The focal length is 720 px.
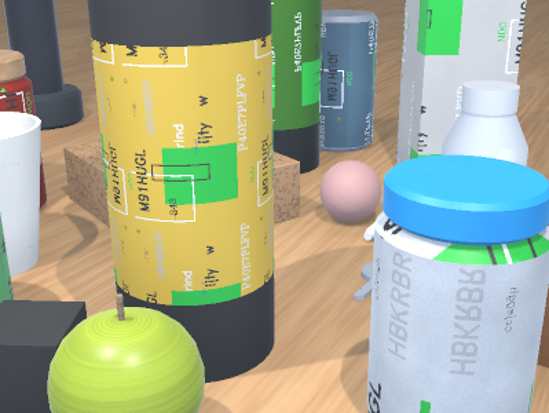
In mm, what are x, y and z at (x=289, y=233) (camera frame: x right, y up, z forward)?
(10, -18, 486)

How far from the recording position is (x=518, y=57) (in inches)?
20.38

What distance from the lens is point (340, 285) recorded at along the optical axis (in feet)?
1.354

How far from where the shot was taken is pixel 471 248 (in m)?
0.240

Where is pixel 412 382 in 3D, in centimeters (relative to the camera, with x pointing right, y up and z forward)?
(5.0, -6.4, 26.2)

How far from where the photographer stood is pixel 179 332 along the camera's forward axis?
273 mm

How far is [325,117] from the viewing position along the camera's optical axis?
0.653 metres

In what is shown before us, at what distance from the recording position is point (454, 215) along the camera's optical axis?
0.775ft

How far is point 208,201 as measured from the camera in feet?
0.963

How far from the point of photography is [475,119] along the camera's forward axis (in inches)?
15.28

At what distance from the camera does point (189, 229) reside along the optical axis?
296 millimetres
